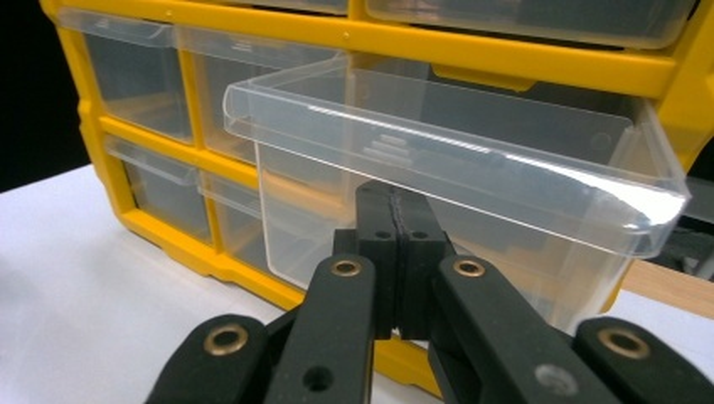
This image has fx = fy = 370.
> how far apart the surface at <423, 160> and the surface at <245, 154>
I get 17.8 cm.
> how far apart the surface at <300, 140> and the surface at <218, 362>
I get 6.8 cm.
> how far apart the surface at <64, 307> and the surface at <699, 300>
I get 55.5 cm.
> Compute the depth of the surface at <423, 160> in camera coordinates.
About 8.8 cm from the camera.
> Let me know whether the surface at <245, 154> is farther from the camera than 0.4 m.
No.
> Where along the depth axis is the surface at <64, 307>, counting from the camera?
28.4 cm, roughly.
